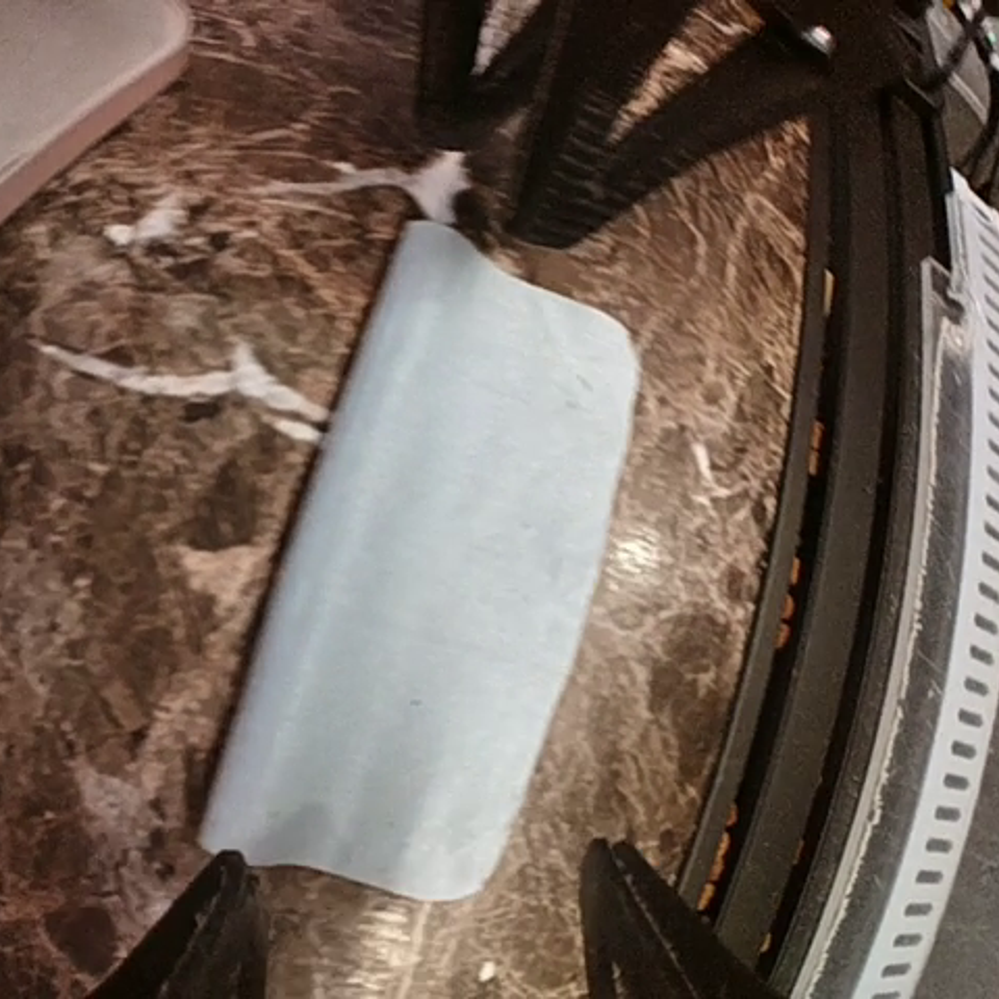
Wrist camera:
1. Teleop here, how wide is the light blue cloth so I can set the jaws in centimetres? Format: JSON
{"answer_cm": 6.6}
